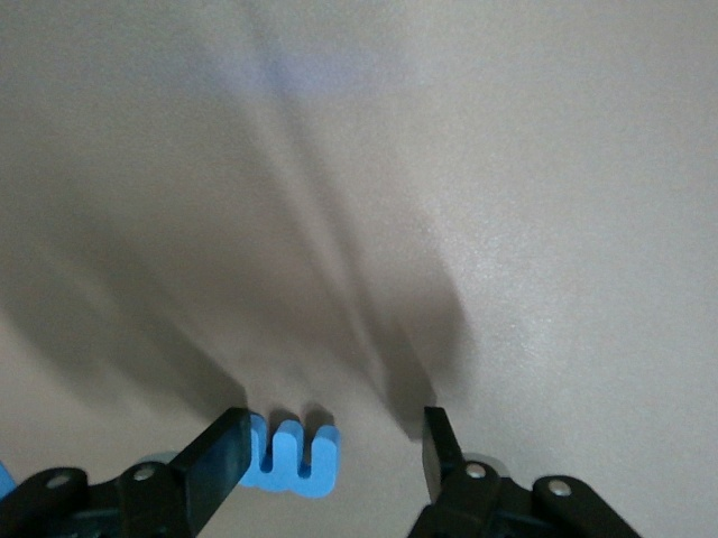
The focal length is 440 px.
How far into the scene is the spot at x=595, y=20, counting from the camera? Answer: Seen from the camera, the spot at x=595, y=20 lies at a depth of 118 mm.
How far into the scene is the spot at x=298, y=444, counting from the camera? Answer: Seen from the camera, the spot at x=298, y=444 lies at a depth of 149 mm.
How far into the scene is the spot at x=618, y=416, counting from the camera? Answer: Seen from the camera, the spot at x=618, y=416 lies at a depth of 155 mm.
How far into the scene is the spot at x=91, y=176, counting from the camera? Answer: Seen from the camera, the spot at x=91, y=176 lies at a depth of 129 mm.
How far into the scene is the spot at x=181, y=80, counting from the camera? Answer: Seen from the camera, the spot at x=181, y=80 lies at a depth of 121 mm.
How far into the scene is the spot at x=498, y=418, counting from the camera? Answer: Seen from the camera, the spot at x=498, y=418 lies at a depth of 155 mm.
